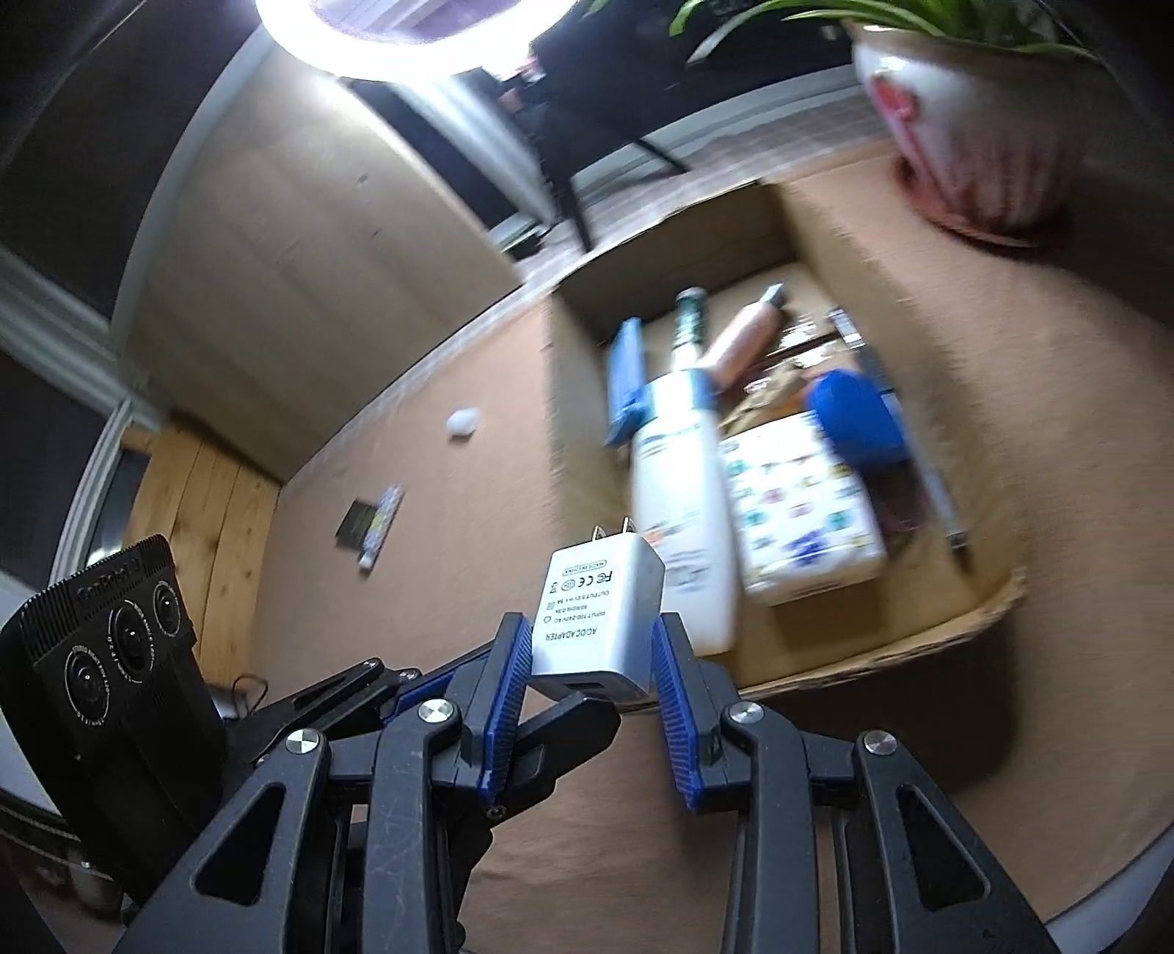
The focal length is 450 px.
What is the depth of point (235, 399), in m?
0.515
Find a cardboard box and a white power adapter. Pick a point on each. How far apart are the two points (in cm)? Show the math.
Cardboard box: pixel (752, 236), depth: about 23.8 cm
White power adapter: pixel (596, 614), depth: about 11.5 cm
Gap in the image plane: about 22.6 cm
Depth gap = 23.8 - 11.5 = 12.3 cm
Straight-line distance = sqrt(gap in the image plane^2 + depth gap^2) = sqrt(22.6^2 + 12.3^2) = 25.7 cm
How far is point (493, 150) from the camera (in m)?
0.366
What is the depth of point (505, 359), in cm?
38.4
